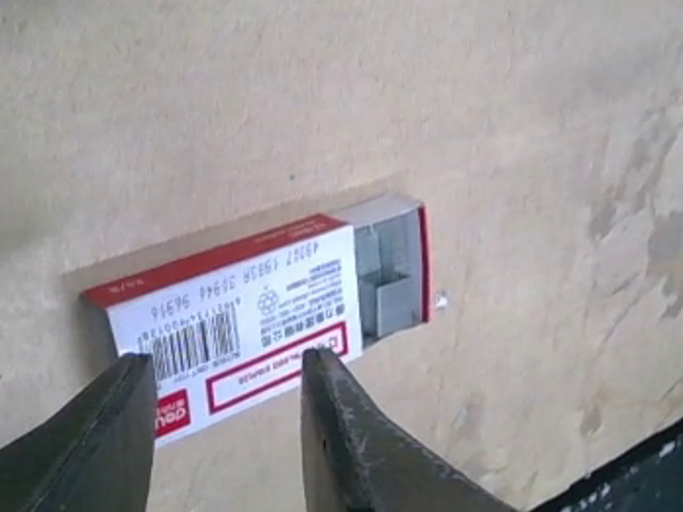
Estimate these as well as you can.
### How far away from the viewer does the surface at (262, 250) sit? Answer in millimeters.
201 mm

### Out of the surface at (525, 412) and the surface at (295, 183), which is closer in?
the surface at (295, 183)

### Which is nearest the camera out of the surface at (509, 71) and the surface at (59, 509)?
the surface at (59, 509)

### Next: the surface at (383, 371) or the surface at (315, 67), which is closer to the camera?
the surface at (315, 67)

